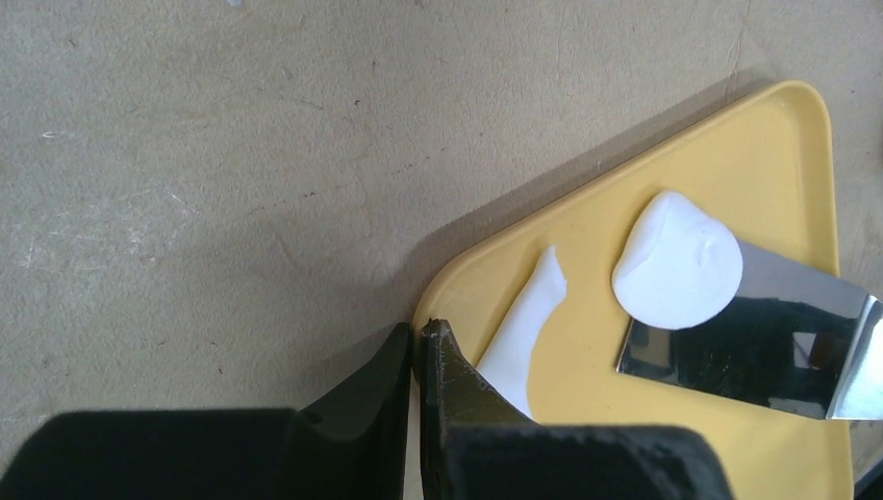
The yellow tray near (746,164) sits 169mm from the gripper's fingertips.
